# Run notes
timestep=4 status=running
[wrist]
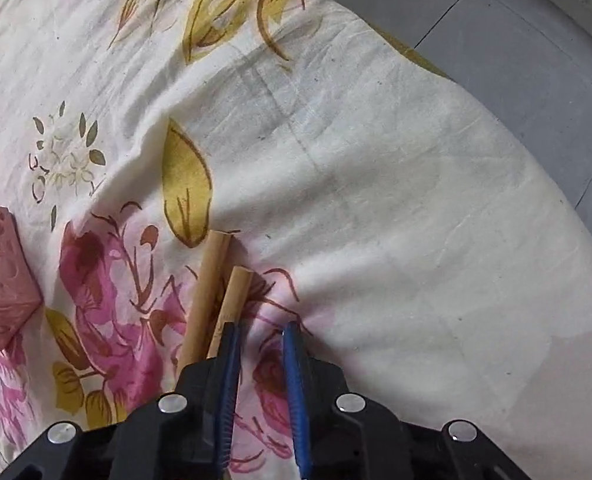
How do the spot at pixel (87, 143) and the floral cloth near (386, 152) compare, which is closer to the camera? Looks like the floral cloth near (386, 152).
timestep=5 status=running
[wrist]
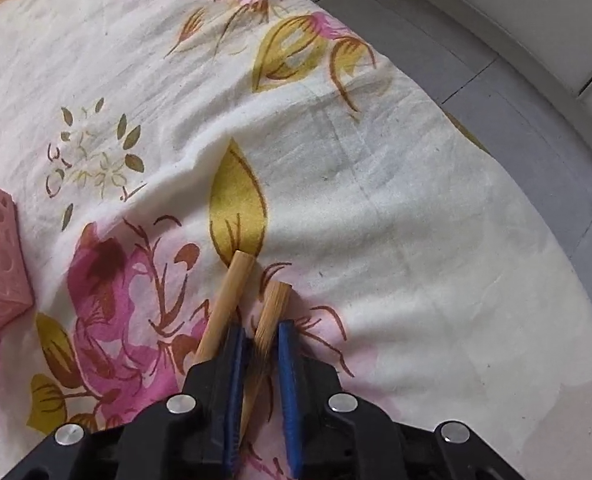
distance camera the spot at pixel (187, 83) Roughly 6.1 inches.
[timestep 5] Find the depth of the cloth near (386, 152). It's 5.5 inches away.
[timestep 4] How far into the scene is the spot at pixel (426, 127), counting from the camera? I'd estimate 4.6 inches.
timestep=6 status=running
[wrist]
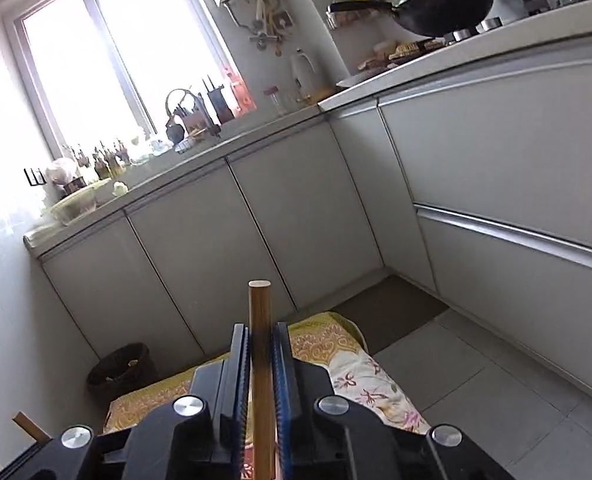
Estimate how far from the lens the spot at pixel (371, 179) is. Depth: 47.8 inches.
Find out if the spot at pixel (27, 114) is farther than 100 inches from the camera nope
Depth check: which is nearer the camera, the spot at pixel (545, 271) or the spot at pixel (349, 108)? I'd say the spot at pixel (545, 271).
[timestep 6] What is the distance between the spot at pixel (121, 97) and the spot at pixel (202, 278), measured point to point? Approximately 44.9 inches.
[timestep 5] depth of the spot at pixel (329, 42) Its depth is about 6.1 inches.
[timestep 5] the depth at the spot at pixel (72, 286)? It's roughly 5.3 inches from the lens.
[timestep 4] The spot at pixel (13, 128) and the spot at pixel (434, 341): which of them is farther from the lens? The spot at pixel (13, 128), I'd say.
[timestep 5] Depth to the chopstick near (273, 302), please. I'd say 5.0 inches.
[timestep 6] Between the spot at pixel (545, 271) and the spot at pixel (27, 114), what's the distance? My estimate is 87.0 inches.
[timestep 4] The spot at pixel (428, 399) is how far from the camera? The depth is 4.5 inches.
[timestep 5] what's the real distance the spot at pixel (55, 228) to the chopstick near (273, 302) Close to 4.4 inches.
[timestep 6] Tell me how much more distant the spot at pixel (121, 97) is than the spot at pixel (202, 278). Looks like 15.1 inches.
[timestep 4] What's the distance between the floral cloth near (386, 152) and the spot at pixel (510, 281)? Somewhere around 2.4 inches.
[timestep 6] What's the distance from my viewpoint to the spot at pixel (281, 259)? About 53.3 inches from the camera.
